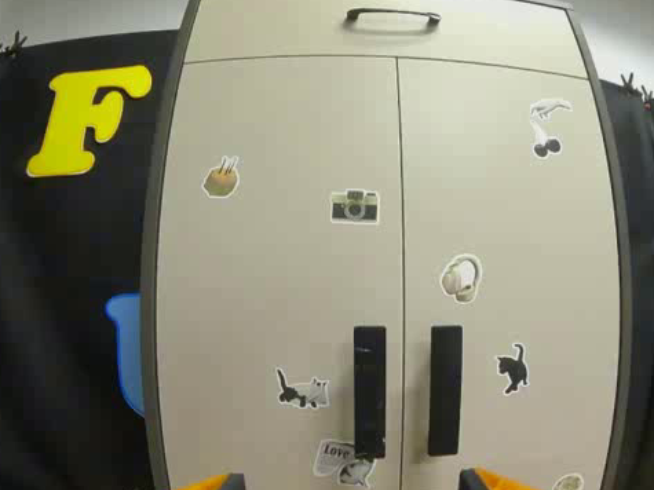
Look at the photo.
1. How far from the camera would you say the point at (141, 200) is?
904 millimetres
2. quick check: the beige double-door shoe cabinet at pixel (382, 321) or the point at (83, 219) closer to cam?
the beige double-door shoe cabinet at pixel (382, 321)
3. The point at (371, 194) is how far from the beige double-door shoe cabinet at pixel (382, 321)?
147 millimetres
4. What depth does the camera see the black handle at pixel (371, 395) at?
378 millimetres
5. Straight-line distance, the black handle at pixel (371, 395) to the point at (83, 219)?
798 millimetres
6. The point at (512, 300) is less than 900 millimetres from camera, true?
yes
7. Based on this photo, what's the distance between the point at (512, 300) and the point at (314, 486)?
309 millimetres
